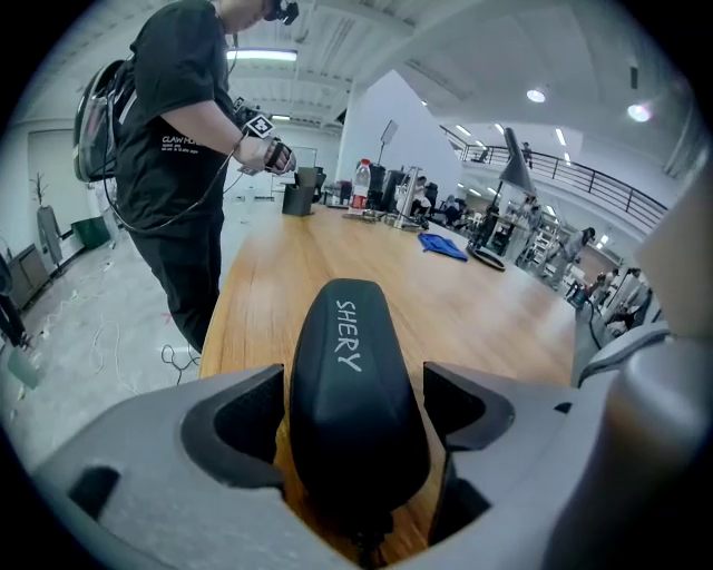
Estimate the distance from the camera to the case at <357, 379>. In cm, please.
The distance between the lens and the case at <357, 379> is 8.7 centimeters.
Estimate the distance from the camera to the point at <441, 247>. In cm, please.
The distance between the lens and the point at <441, 247> is 46.5 centimeters.
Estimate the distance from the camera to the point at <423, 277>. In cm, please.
The distance between the lens and the point at <423, 277> is 29.6 centimeters.
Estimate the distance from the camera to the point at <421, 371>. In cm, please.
The distance between the lens and the point at <421, 371> is 13.6 centimeters.
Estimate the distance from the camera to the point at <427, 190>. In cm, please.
The distance between the lens and the point at <427, 190> is 376.5 centimeters.
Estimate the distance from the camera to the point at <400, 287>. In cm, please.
The distance between the lens and the point at <400, 287> is 25.1 centimeters.
